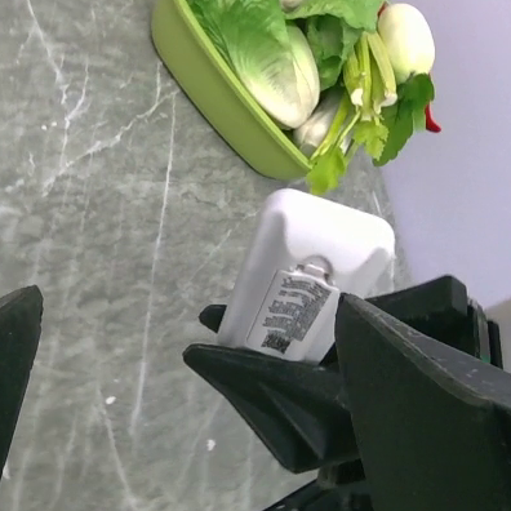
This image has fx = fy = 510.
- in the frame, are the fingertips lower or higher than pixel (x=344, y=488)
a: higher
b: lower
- a
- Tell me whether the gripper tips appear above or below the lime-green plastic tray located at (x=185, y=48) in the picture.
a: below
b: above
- a
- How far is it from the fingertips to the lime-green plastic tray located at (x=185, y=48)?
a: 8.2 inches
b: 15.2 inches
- b
